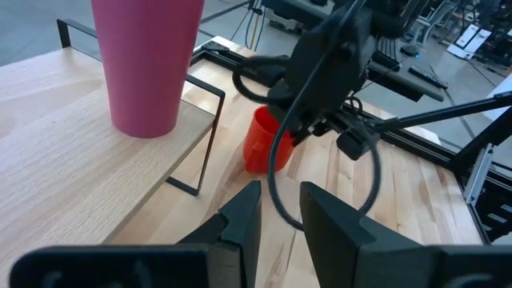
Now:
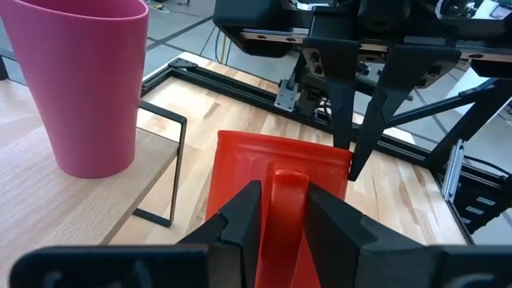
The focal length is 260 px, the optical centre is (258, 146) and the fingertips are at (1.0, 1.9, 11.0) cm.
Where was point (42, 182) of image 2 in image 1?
[100, 136]
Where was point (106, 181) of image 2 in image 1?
[152, 141]
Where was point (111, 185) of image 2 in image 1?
[156, 145]
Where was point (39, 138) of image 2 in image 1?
[97, 99]
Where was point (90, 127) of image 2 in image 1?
[145, 90]
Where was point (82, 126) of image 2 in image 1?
[139, 88]
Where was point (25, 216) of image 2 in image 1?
[82, 166]
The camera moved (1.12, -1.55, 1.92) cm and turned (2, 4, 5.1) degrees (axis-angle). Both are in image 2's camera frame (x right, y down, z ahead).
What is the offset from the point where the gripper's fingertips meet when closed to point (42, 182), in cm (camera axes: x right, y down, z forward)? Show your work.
Match in image 1: (100, 136)
Lens distortion: small
Corrected for the turn = (100, 136) rotated by (-2, -4, -5.1) degrees = (74, 160)
Parallax in x = 74 - 42 = 32 px
Pixels from centre = 74 - 258 = -184 px
Depth = (focal length × move right - pixels from centre × move ahead) / parallax = (260 × 1.12 - (-184) × 1.92) / 32 = (291.2 - (-353.28)) / 32 = 644.48 / 32 = 20.1 cm
Right of the camera ≈ -17.0 cm
Down from the camera ≈ 2.8 cm
Offset = (right, down, depth) - fingertips = (-17.0, 2.8, 20.1) - (1.0, 1.9, 11.0) = (-18.0, 0.9, 9.1) cm
Between the fingers? no
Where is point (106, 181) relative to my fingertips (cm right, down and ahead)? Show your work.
Match in image 1: (152, 141)
Lens distortion: small
Corrected for the turn = (152, 141) rotated by (-2, -4, -5.1) degrees = (131, 161)
Parallax in x = 131 - 106 = 25 px
Pixels from centre = 131 - 258 = -127 px
Depth = (focal length × move right - pixels from centre × move ahead) / parallax = (260 × 1.12 - (-127) × 1.92) / 25 = (291.2 - (-243.84)) / 25 = 535.04 / 25 = 21.4 cm
Right of the camera = (x - centre x) × depth / focal length = (106 - 258) × 21.4 / 260 = -12.5 cm
Down from the camera = (y - centre y) × depth / focal length = (181 - 146) × 21.4 / 260 = 2.9 cm
Offset = (right, down, depth) - fingertips = (-12.5, 2.9, 21.4) - (1.0, 1.9, 11.0) = (-13.5, 1.0, 10.4) cm
Between the fingers? no
